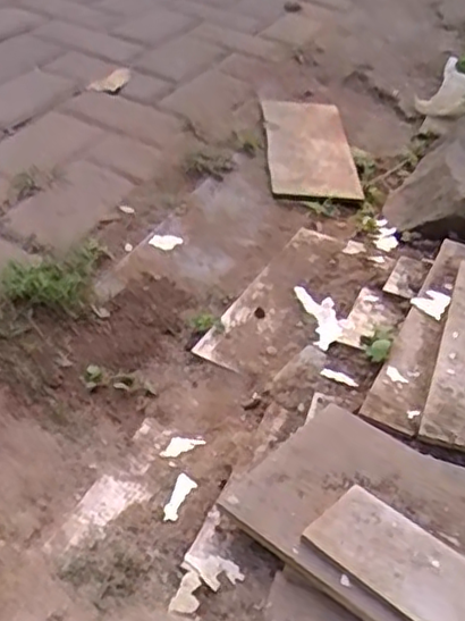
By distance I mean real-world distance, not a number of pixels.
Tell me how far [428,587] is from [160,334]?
0.400 m

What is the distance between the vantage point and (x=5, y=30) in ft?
5.036

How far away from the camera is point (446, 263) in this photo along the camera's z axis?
856 mm

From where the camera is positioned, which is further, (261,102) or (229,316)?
(261,102)

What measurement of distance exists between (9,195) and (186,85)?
0.484 meters

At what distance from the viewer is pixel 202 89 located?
1.320 metres

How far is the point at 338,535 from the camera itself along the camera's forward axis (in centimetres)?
53.0

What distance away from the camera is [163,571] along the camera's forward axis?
0.549 metres

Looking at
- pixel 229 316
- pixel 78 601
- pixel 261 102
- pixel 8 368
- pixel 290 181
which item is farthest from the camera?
pixel 261 102

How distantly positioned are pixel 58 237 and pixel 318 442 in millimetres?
439

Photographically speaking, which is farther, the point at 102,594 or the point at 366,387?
the point at 366,387

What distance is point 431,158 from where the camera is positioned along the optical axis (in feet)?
3.770

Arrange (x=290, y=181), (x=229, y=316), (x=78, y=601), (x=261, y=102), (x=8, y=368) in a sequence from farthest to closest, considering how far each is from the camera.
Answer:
(x=261, y=102) > (x=290, y=181) > (x=229, y=316) > (x=8, y=368) > (x=78, y=601)

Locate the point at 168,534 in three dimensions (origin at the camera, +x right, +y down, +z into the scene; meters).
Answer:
(-0.051, 0.177, 0.577)

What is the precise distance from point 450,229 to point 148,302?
0.386 m

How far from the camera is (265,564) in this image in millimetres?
555

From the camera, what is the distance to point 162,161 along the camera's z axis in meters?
1.110

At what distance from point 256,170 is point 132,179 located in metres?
0.191

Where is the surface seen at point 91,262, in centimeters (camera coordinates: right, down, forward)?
(-16.5, -5.5, 86.8)

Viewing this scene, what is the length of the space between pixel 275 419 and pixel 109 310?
238 millimetres

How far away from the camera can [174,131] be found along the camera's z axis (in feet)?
3.915

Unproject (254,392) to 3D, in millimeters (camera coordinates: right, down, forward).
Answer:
(21, 79, 716)

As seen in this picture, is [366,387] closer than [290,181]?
Yes
